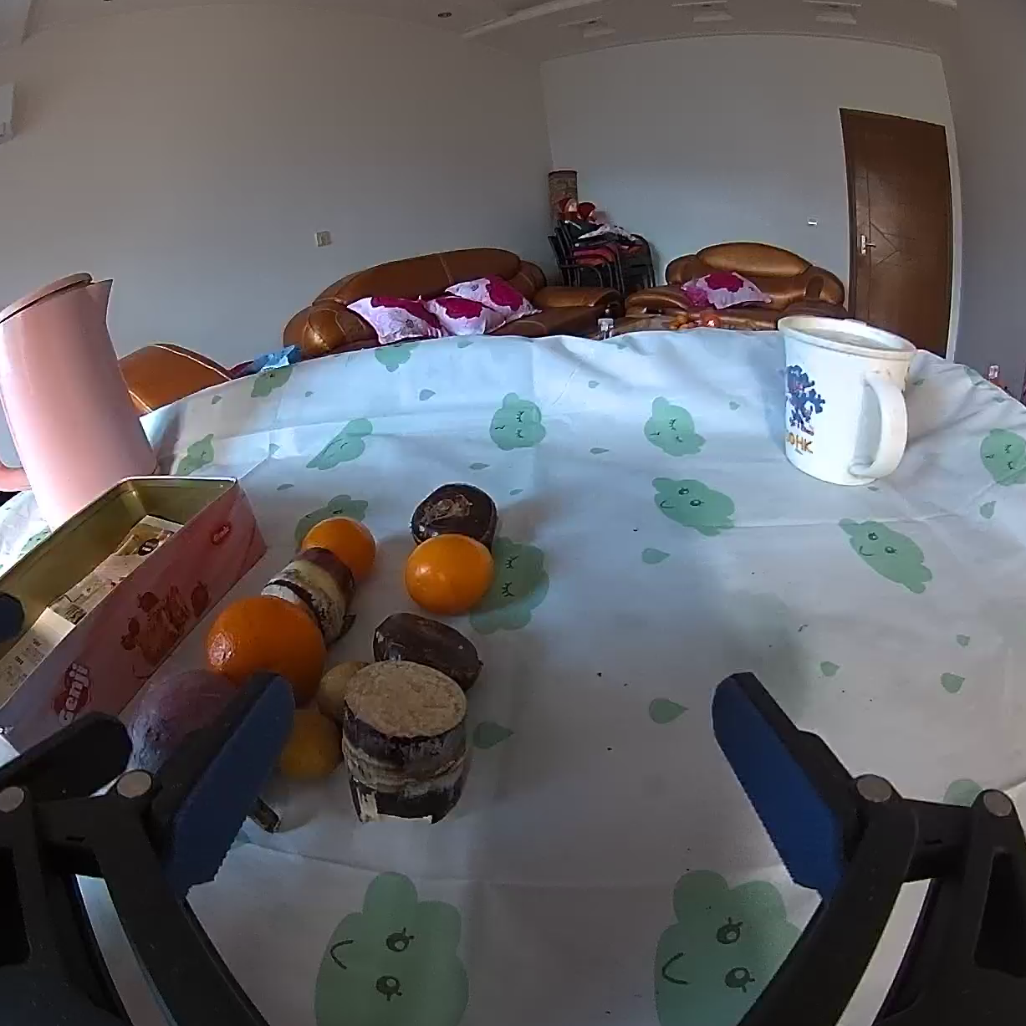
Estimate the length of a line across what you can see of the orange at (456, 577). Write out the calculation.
True span ≈ 3.7 cm
Opposite edges: (410, 554), (485, 591)
Span in the image = √((485 − 410)² + (591 − 554)²) = 84 px
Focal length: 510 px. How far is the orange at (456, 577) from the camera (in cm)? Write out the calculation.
Depth = focal length × true span ÷ span in the image = 510 × 3.7 ÷ 84 = 22.5 cm
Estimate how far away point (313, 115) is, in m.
2.155
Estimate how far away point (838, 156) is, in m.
2.419
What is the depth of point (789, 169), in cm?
271.1
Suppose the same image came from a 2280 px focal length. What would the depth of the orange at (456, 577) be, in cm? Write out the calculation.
Depth = focal length × true span ÷ span in the image = 2280 × 3.7 ÷ 84 = 100.4 cm
